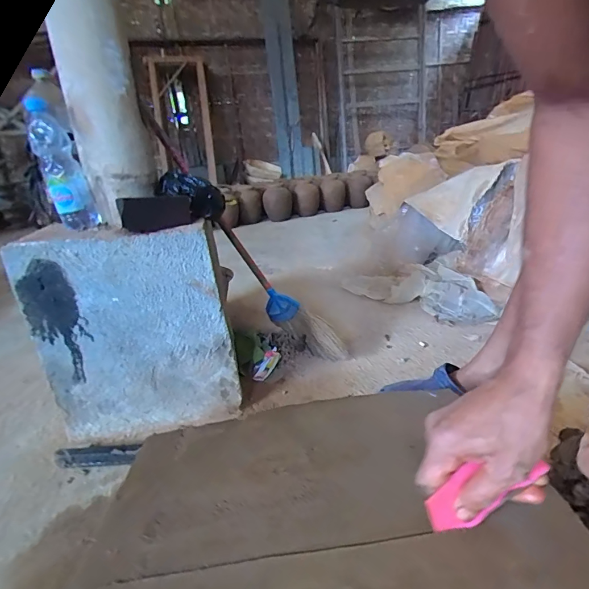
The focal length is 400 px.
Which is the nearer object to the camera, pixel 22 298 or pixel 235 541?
pixel 235 541

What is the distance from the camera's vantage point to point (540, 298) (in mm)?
320

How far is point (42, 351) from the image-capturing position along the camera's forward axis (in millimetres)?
757

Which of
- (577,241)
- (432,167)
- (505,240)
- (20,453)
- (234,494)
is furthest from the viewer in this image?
(432,167)

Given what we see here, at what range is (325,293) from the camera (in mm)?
1368

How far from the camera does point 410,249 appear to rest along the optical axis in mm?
1475

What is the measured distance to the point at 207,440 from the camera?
0.443 meters

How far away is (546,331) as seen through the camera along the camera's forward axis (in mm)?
314

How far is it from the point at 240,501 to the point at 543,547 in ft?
0.850

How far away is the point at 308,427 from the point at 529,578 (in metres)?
0.231

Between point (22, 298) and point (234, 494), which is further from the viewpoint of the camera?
point (22, 298)

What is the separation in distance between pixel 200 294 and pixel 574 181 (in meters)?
0.606

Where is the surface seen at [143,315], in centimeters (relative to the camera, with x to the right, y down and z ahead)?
(-28.6, 4.0, 75.0)

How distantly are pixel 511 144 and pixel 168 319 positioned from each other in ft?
4.097

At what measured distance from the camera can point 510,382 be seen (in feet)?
1.035

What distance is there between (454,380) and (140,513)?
57.2 cm

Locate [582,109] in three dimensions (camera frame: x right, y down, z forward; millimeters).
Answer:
(223, -143, 306)

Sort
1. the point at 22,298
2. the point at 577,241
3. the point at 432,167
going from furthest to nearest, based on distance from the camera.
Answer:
the point at 432,167 > the point at 22,298 > the point at 577,241

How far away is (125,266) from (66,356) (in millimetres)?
223

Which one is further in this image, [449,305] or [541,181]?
[449,305]

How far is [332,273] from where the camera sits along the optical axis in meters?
1.536

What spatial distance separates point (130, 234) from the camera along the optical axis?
69.6 cm

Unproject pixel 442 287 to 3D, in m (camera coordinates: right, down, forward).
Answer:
(0.451, -0.022, 1.210)
